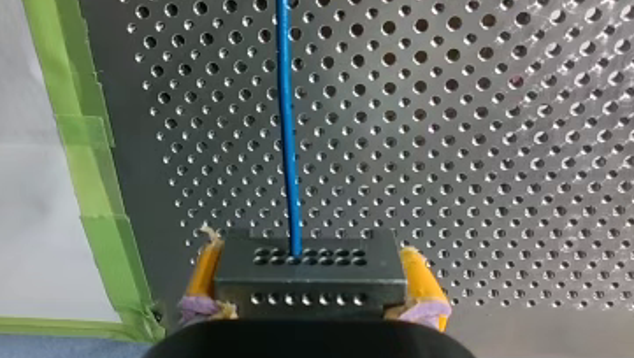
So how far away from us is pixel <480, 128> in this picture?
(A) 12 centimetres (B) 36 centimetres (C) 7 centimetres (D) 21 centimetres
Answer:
B
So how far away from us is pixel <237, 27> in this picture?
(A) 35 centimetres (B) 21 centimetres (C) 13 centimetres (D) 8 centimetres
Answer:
A
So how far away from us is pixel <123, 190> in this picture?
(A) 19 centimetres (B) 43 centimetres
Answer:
B
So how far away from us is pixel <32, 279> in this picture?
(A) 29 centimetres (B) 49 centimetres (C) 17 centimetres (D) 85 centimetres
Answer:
B
